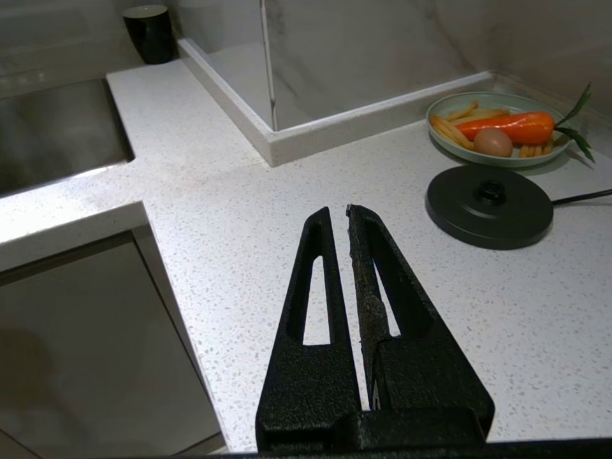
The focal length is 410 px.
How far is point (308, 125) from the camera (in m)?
0.56
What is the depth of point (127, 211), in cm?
51.8
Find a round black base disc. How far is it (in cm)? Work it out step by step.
Location: (488, 204)
Endpoints: (426, 198), (552, 217)
Apparent size = sqrt((552 - 426)^2 + (217 - 198)^2) = 127 px
Physical size ≈ 13.4 cm
Distance = focal length * physical size / apparent size = 410 * 13.4 / 127 = 43.3 cm
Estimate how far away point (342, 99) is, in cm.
56.6
